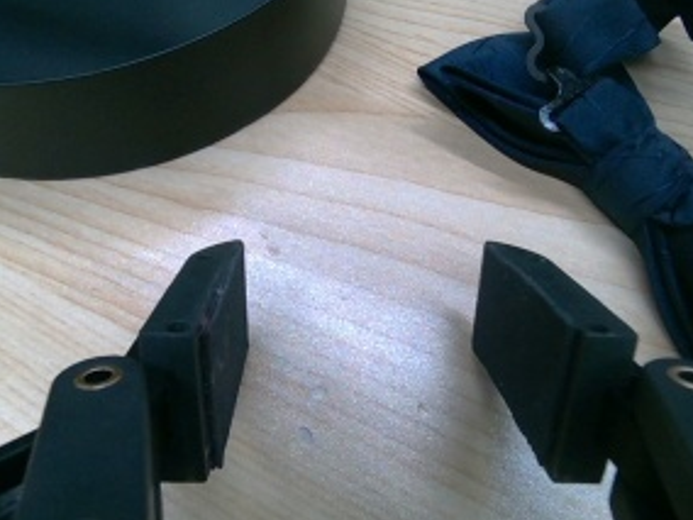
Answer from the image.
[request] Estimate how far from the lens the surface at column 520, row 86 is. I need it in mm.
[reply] Roughly 127 mm
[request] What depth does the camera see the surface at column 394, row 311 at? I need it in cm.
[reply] Roughly 11.4 cm
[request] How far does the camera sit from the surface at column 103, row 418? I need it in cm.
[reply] Roughly 5.4 cm
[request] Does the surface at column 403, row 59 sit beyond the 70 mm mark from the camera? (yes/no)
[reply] Yes
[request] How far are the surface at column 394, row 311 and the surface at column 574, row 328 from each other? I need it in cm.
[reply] Roughly 5.0 cm
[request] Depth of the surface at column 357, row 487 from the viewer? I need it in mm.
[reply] Roughly 96 mm
